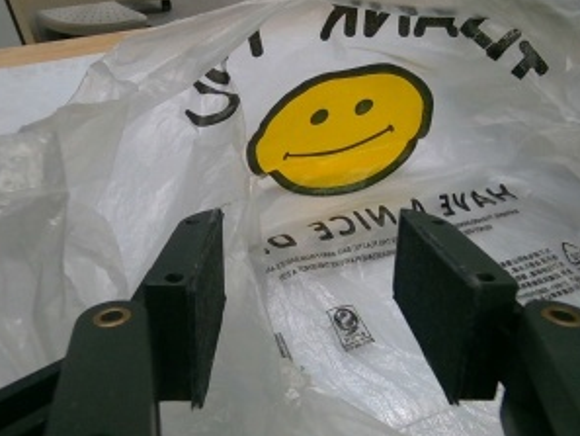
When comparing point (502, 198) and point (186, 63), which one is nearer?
point (186, 63)

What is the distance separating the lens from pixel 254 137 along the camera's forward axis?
9.61 inches

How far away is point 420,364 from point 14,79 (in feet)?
1.25

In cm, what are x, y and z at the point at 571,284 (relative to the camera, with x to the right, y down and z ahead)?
(15.3, 3.6, 23.7)

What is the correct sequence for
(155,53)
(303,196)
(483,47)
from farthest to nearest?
1. (303,196)
2. (483,47)
3. (155,53)

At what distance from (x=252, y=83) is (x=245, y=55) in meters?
0.02

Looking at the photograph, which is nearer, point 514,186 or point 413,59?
point 413,59

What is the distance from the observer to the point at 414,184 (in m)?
0.28

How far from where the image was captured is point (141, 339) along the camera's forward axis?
6.1cm

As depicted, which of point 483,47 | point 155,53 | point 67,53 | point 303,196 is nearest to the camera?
point 155,53

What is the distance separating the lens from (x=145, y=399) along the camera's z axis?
0.05 m

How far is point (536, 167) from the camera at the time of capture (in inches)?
11.24

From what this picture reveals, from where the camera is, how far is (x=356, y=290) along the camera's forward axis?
8.60 inches

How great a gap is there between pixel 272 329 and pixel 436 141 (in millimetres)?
168

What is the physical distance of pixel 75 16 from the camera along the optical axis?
5.258ft

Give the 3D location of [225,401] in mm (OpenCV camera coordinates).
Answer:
(-27, 76, 172)

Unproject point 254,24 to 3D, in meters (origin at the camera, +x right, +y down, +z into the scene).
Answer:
(-0.017, -0.090, 0.196)

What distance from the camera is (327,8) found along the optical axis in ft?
0.67

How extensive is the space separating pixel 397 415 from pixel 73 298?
0.16 metres

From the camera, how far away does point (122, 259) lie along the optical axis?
0.686 feet

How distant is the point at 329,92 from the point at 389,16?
4.9 cm

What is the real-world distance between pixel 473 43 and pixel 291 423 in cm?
20.8
